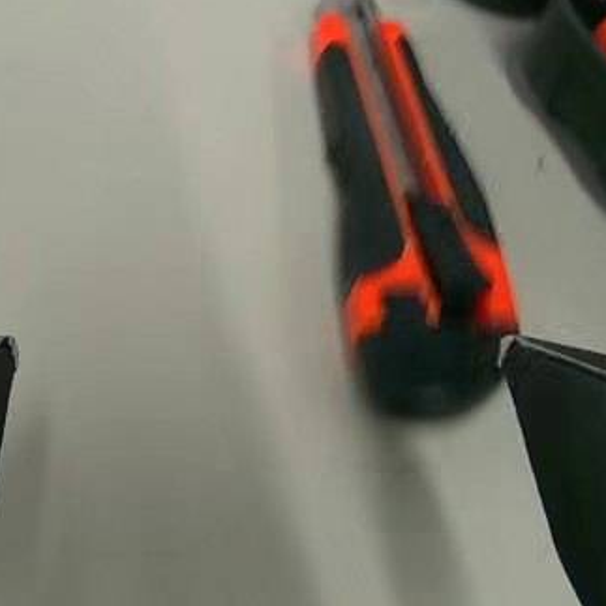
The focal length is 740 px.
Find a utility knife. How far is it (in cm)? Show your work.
Position in the image: (411, 231)
Edge pixels: (338, 213), (481, 195)
Apparent span = √((481 - 338)² + (213 - 195)²) = 144 px
True span ≈ 3.2 cm
Depth = focal length × true span / apparent span = 740 × 3.2 / 144 = 16.4 cm
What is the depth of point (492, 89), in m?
0.208
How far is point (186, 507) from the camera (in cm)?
12.7
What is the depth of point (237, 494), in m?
0.130
